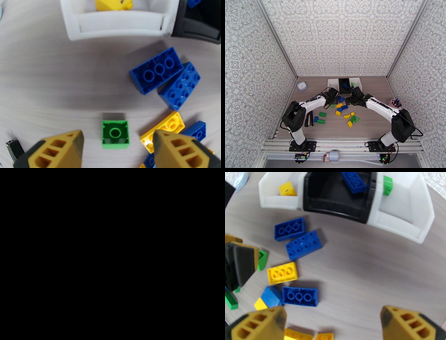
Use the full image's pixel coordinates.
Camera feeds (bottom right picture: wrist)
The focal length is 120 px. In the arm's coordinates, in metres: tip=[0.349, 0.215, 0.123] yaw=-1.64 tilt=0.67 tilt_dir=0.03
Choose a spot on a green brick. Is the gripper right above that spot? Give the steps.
Green brick: at (388, 184)
Going straight down, the gripper lands at: (341, 296)
Gap right in the picture: about 0.109 m
Gap up in the picture: about 0.218 m
Picture right, in the arm's axes = (cos(yaw), sin(yaw)) = (cos(-1.64), sin(-1.64)) = (-0.069, -0.998)
Picture up, in the arm's axes = (-sin(yaw), cos(yaw)) = (0.998, -0.069)
Move = gap right * picture right + gap up * picture up = 0.109 * (-0.069, -0.998) + 0.218 * (0.998, -0.069) = (0.210, -0.124) m
Goal = tip + move = (0.349, 0.215) + (0.210, -0.124) = (0.559, 0.091) m
Length of the move = sqrt(0.210^2 + (-0.124)^2) = 0.244 m
Lined up (within 0.02 m)? 0.244 >= 0.02, so no
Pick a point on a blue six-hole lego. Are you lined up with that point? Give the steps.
Blue six-hole lego: at (300, 296)
Going straight down, the gripper lands at: (341, 296)
Gap right in the picture: about -0.072 m
Gap up in the picture: about -0.002 m
Picture right, in the arm's axes = (cos(yaw), sin(yaw)) = (cos(-1.64), sin(-1.64)) = (-0.069, -0.998)
Picture up, in the arm's axes = (-sin(yaw), cos(yaw)) = (0.998, -0.069)
Move = gap right * picture right + gap up * picture up = -0.072 * (-0.069, -0.998) + (-0.002) * (0.998, -0.069) = (0.003, 0.072) m
Goal = tip + move = (0.349, 0.215) + (0.003, 0.072) = (0.352, 0.287) m
Length of the move = sqrt(0.003^2 + 0.072^2) = 0.072 m
Lined up (within 0.02 m)? 0.072 >= 0.02, so no
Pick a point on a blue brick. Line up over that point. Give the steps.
Blue brick: at (353, 182)
Going straight down, the gripper lands at: (341, 296)
Gap right in the picture: about 0.033 m
Gap up in the picture: about 0.228 m
Picture right, in the arm's axes = (cos(yaw), sin(yaw)) = (cos(-1.64), sin(-1.64)) = (-0.069, -0.998)
Picture up, in the arm's axes = (-sin(yaw), cos(yaw)) = (0.998, -0.069)
Move = gap right * picture right + gap up * picture up = 0.033 * (-0.069, -0.998) + 0.228 * (0.998, -0.069) = (0.225, -0.049) m
Goal = tip + move = (0.349, 0.215) + (0.225, -0.049) = (0.574, 0.166) m
Length of the move = sqrt(0.225^2 + (-0.049)^2) = 0.230 m
Lined up to begin with (within 0.02 m)? 0.230 >= 0.02, so no
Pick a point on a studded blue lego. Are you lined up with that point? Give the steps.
Studded blue lego: at (303, 244)
Going straight down, the gripper lands at: (341, 296)
Gap right in the picture: about -0.064 m
Gap up in the picture: about 0.090 m
Picture right, in the arm's axes = (cos(yaw), sin(yaw)) = (cos(-1.64), sin(-1.64)) = (-0.069, -0.998)
Picture up, in the arm's axes = (-sin(yaw), cos(yaw)) = (0.998, -0.069)
Move = gap right * picture right + gap up * picture up = -0.064 * (-0.069, -0.998) + 0.090 * (0.998, -0.069) = (0.094, 0.058) m
Goal = tip + move = (0.349, 0.215) + (0.094, 0.058) = (0.443, 0.273) m
Length of the move = sqrt(0.094^2 + 0.058^2) = 0.110 m
Lined up (within 0.02 m)? 0.110 >= 0.02, so no
